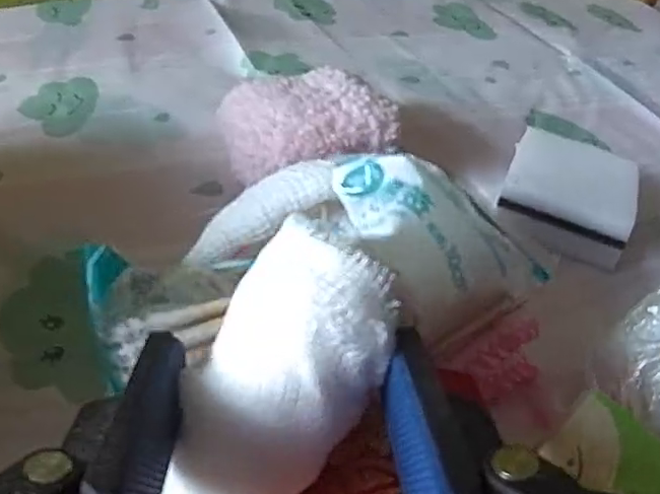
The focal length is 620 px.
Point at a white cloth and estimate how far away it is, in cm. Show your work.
Position in the image: (297, 365)
Edges: (184, 373), (325, 459)
Size in the image = √((325 − 184)² + (459 − 373)²) = 165 px
Real size ≈ 3.1 cm
Depth = focal length × real size / size in the image = 620 × 3.1 / 165 = 11.6 cm
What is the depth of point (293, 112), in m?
0.25
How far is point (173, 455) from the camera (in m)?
0.11
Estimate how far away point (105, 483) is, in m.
0.07
